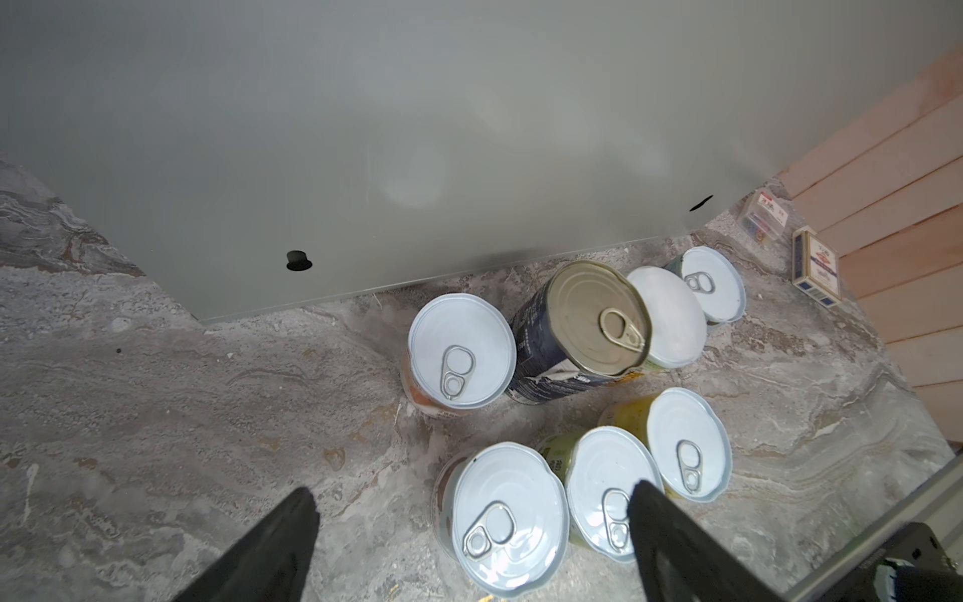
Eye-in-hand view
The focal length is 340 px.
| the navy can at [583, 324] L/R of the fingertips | right |
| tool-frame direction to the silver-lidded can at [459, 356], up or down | down |
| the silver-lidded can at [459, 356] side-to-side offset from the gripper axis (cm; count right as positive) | -0.6 |
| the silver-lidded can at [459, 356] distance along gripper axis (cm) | 12.7 |
